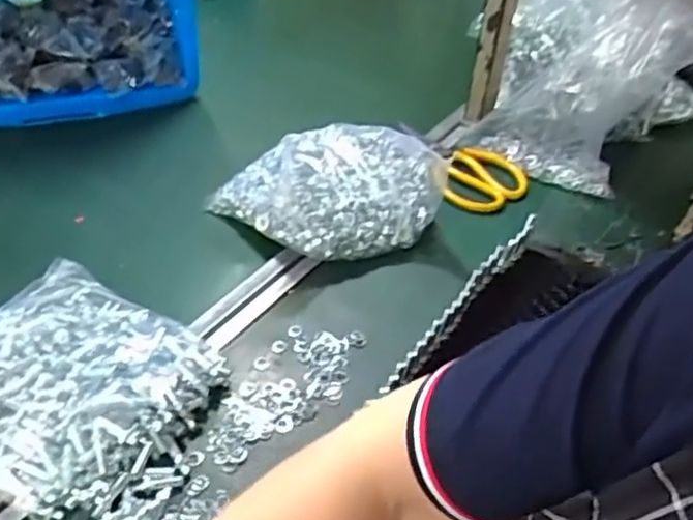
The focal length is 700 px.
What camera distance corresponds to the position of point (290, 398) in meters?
0.598

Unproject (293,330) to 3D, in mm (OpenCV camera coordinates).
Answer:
(-50, 67, 655)

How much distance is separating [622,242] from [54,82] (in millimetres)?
711

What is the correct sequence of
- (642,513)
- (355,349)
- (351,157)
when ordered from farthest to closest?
(351,157) → (355,349) → (642,513)

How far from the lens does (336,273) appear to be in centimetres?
71.2

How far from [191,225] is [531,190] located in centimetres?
40.0

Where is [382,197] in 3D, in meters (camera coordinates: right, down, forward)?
(0.037, -0.066, 0.748)

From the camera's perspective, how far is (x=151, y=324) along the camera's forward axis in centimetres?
61.8

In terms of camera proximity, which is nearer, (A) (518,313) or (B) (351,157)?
(A) (518,313)

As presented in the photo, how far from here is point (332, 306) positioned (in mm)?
680

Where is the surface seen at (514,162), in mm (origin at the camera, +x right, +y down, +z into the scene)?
(209, -122, 893)

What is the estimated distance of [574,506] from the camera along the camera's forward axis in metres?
0.286

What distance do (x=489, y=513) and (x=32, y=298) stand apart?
0.482 metres

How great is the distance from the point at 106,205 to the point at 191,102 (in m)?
0.225

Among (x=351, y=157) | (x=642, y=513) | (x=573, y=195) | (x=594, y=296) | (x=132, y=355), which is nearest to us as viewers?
(x=642, y=513)

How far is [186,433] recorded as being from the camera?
562 millimetres

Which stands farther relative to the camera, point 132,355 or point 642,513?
point 132,355

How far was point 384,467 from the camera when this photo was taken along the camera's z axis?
352mm

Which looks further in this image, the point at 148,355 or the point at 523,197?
the point at 523,197

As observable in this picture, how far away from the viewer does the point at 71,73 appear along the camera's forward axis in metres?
0.903

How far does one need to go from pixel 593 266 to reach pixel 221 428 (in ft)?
1.402

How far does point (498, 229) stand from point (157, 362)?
0.406 metres

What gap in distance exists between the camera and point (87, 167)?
33.26 inches
